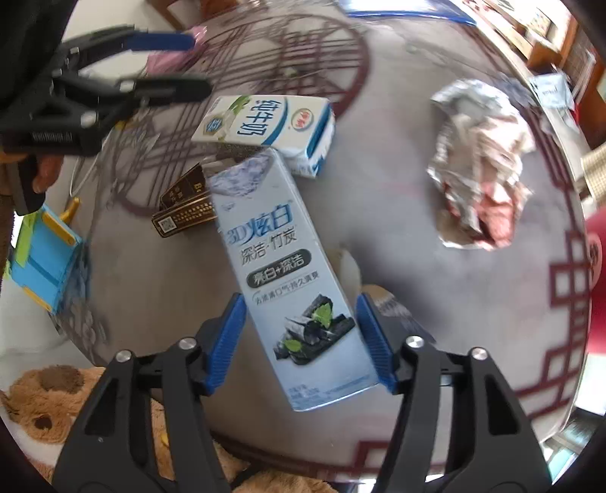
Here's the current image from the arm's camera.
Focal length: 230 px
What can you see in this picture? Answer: I see a round table with a dark red lattice pattern, holding a milk carton, a small brown box and a crumpled foil wrapper, with a white toothpaste box between my gripper's fingers and a brown plush toy near the bottom left.
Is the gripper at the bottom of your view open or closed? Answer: Partly open, around a box
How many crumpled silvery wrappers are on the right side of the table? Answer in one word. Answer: One
Compute the norm of the vector from the toothpaste box at pixel (287,273) to the spot at pixel (495,303). No need to be exact. Answer: 15 centimetres.
